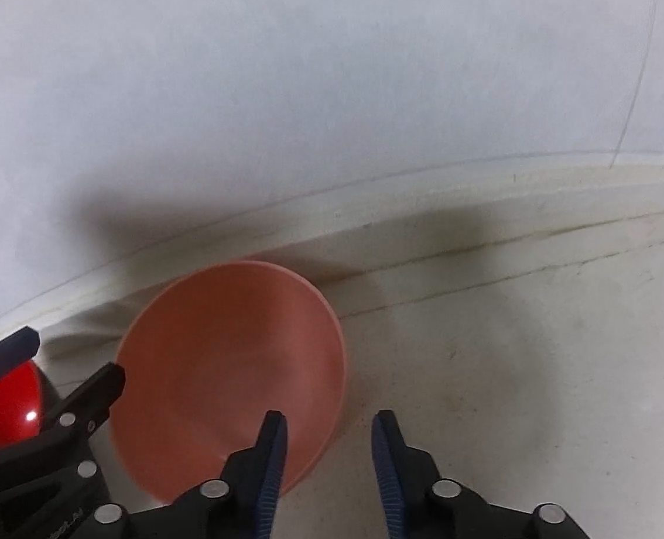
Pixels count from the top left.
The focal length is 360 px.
The range from the camera to point (141, 240) is 0.19 m.
The camera depth at point (137, 422) is 0.14 m.
The camera depth at point (202, 377) is 0.18 m.
The distance between the camera and point (524, 443) comes out to 0.15 m.
In camera coordinates, point (462, 217) has a depth of 0.20 m.
The range from the camera to point (92, 388) is 0.10 m.
Measured point to point, point (524, 443) and point (462, 217) are 0.13 m apart.
Measured point to point, point (137, 422) and point (202, 377) are 0.04 m apart.
